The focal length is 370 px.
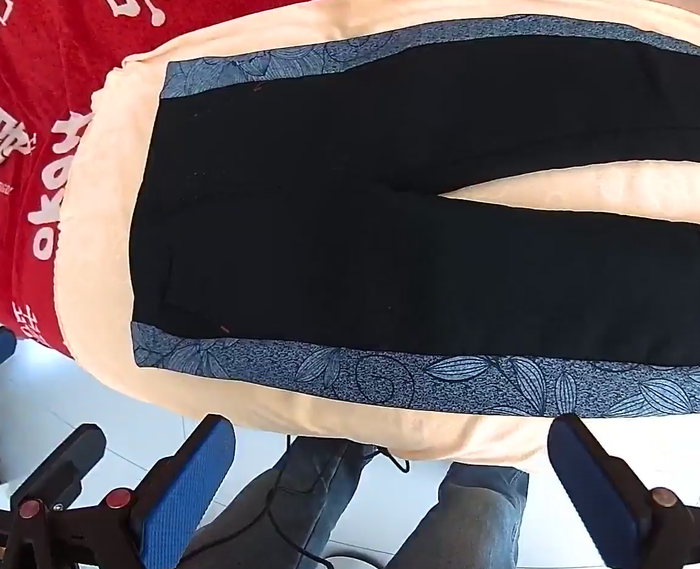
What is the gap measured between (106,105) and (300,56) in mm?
375

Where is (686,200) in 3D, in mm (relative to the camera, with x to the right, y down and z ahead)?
(279, -79, 214)

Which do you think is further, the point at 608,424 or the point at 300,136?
the point at 300,136

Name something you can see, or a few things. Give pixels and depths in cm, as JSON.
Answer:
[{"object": "soft cream blanket", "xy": [96, 213], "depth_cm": 49.7}]

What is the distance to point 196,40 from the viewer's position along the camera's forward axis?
0.411 meters

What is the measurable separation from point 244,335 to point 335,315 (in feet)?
0.310

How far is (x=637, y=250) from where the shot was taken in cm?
22.1

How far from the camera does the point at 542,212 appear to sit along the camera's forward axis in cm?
25.7

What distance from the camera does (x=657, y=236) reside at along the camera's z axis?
216 mm

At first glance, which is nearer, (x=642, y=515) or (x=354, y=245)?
(x=642, y=515)

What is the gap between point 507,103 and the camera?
10.47 inches

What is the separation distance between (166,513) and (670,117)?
1.330ft

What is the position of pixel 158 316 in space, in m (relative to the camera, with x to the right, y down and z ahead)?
(-0.206, 0.031, 0.362)

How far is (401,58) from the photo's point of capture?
316 millimetres

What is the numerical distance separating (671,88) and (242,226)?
1.402 ft

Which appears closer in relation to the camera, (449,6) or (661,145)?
(661,145)

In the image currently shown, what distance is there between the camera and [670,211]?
220 mm

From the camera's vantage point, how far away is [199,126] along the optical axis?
372 mm
